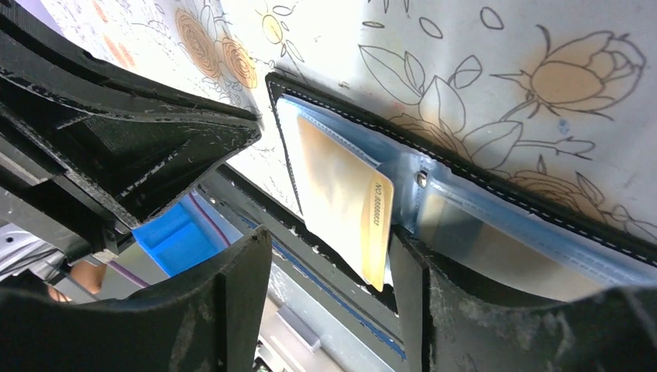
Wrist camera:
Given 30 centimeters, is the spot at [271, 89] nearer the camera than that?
Yes.
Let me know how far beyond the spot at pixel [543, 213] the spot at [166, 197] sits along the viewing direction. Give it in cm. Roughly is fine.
About 8 centimeters.
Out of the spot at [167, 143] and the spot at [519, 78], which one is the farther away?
The spot at [167, 143].
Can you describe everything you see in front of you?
My two dark fingers are at the bottom of the view, near a tan, block-like piece resting in or on something clear and bluish with a black edge. A pale, flower-printed surface lies behind it, and a large black mechanical-looking part sticks in from the left. Towards the lower left there's also something bright blue, with a cluttered area beyond it.
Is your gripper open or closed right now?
It's open.
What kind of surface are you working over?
It's a pale surface printed with outlined flowers and leaves, some of them filled in with tan or orange.
